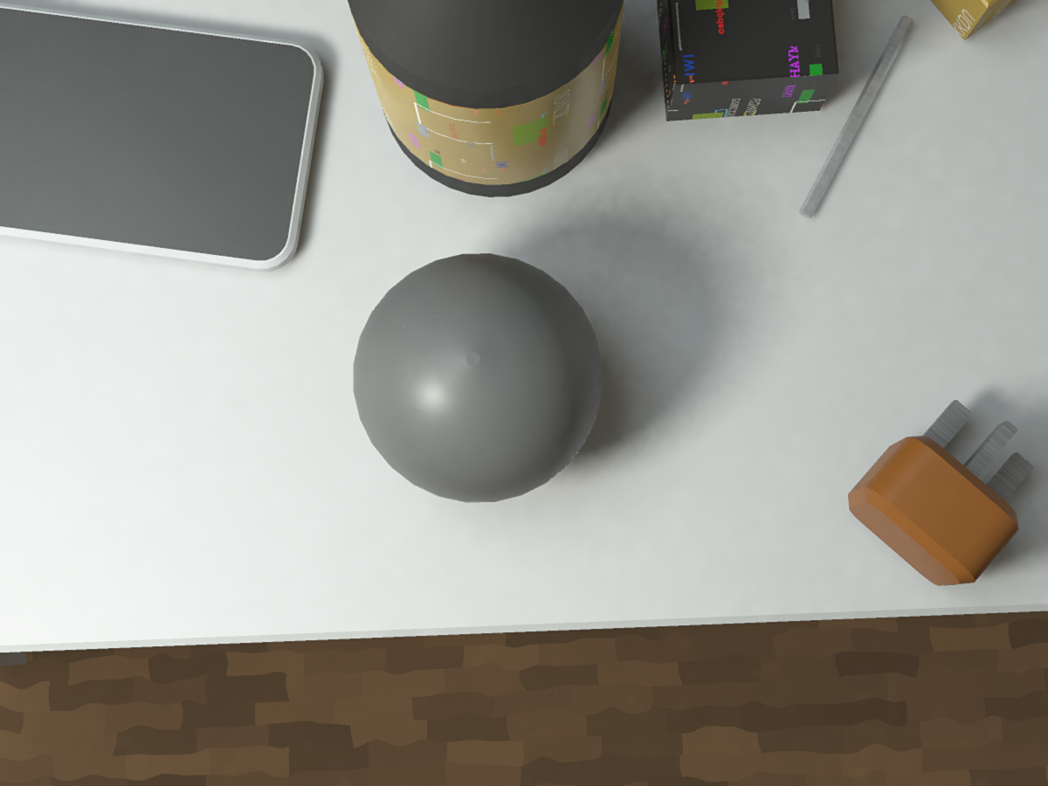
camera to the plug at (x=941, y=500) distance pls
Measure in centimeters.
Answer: 46.4 centimeters
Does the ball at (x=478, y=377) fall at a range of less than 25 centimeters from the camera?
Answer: no
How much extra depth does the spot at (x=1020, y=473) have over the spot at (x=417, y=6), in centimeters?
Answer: 8.9 centimeters
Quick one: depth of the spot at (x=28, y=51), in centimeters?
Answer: 51.8 centimeters
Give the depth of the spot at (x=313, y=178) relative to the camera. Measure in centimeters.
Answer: 52.0 centimeters
